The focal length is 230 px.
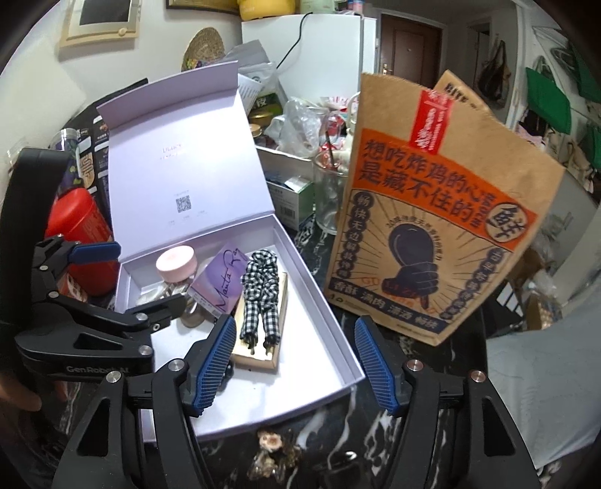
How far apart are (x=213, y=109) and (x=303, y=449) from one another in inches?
17.14

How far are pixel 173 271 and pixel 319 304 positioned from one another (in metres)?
0.161

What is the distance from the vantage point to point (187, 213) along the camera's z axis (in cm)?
26.6

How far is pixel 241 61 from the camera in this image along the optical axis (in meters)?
0.348

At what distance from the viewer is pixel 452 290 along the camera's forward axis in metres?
0.166

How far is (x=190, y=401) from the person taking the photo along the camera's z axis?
0.197ft

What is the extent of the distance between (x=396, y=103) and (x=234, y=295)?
0.751 feet

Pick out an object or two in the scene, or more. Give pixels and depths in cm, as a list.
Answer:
- open lilac gift box (327,314): 20.8 cm
- black-and-white checked scrunchie (259,293): 20.9 cm
- pink round jar (176,263): 23.6 cm
- purple carton (221,282): 24.0 cm
- brown paper bag (432,211): 13.8 cm

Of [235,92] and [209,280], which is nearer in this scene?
[209,280]

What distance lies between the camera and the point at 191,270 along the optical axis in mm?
245

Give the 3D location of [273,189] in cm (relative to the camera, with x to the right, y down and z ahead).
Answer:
(-3.3, -9.8, 32.7)

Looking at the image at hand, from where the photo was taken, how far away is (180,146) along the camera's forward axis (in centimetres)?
26.6

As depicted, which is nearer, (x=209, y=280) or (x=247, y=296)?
(x=247, y=296)

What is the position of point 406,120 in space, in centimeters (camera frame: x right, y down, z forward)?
(6.4, -8.0, 10.7)

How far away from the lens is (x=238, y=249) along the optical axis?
0.934ft

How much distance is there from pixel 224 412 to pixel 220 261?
16.5cm

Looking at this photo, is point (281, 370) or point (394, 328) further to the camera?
point (394, 328)

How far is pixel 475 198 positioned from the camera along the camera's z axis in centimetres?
11.2
